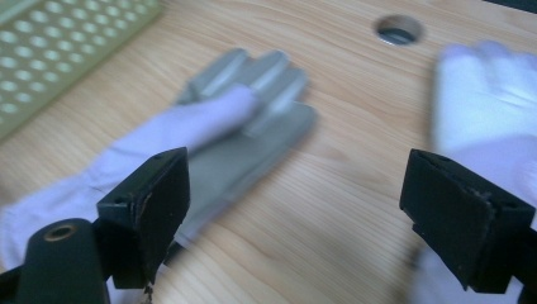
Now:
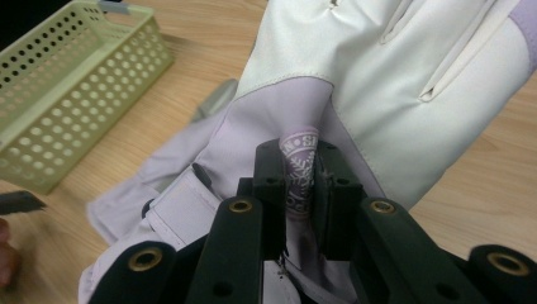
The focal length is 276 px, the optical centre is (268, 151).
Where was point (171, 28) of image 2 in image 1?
out of view
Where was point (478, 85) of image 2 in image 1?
out of view
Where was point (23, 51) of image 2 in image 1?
out of view
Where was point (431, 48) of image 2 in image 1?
out of view
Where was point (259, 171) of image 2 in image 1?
on the gripper
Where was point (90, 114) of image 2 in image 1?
[32, 70]
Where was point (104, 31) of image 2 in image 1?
out of view
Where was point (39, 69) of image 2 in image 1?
out of view
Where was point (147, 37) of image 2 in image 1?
out of view
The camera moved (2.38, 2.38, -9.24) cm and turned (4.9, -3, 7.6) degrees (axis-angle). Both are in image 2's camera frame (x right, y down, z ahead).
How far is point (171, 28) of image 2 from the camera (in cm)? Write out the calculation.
Match in image 1: out of view, so can't triangulate
Estimated depth ≈ 50.6 cm
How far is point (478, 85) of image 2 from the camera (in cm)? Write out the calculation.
Match in image 1: out of view, so can't triangulate
Estimated depth ≈ 9.7 cm
